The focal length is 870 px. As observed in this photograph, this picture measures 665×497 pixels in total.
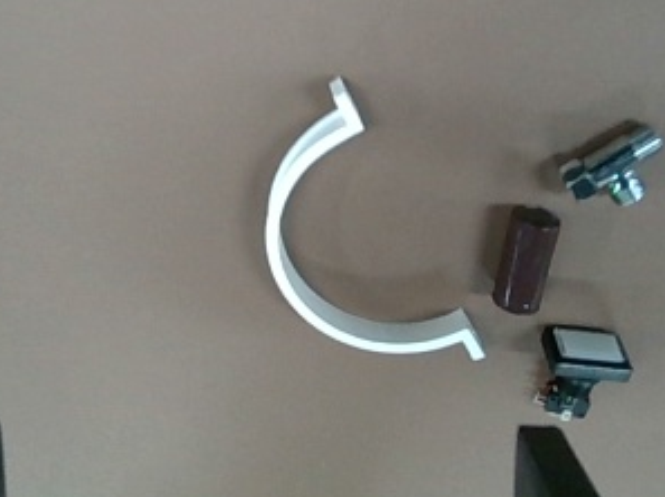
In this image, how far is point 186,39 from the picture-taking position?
1.550ft

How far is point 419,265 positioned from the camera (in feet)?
1.80

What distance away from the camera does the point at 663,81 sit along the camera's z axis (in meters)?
0.50

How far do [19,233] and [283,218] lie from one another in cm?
16.2

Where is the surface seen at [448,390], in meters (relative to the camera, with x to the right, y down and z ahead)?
(0.077, 0.093, 0.597)

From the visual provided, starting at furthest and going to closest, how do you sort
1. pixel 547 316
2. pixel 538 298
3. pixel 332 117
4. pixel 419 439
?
pixel 419 439 > pixel 547 316 > pixel 538 298 > pixel 332 117

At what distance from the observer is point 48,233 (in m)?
0.53

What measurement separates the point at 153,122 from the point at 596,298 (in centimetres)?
30.0

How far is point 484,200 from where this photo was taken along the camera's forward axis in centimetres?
52.8

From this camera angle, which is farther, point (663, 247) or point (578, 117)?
point (663, 247)

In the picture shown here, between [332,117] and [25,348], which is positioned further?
[25,348]

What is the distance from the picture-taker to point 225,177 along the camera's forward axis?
20.27 inches

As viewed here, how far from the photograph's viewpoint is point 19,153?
50.2 centimetres

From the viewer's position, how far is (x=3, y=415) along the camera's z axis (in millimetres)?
593

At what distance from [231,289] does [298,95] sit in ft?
0.45

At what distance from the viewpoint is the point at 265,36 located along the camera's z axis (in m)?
0.47

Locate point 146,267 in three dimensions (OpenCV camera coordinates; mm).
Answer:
(-116, 11, 542)

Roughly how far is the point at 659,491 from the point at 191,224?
1.274ft

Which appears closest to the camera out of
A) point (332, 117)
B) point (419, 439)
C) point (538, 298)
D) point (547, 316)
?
point (332, 117)

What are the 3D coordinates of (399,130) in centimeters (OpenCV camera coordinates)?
(3.9, -6.9, 50.4)

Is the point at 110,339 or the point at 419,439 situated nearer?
the point at 110,339

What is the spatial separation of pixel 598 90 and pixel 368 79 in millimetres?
134

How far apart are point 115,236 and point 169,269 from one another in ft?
0.13
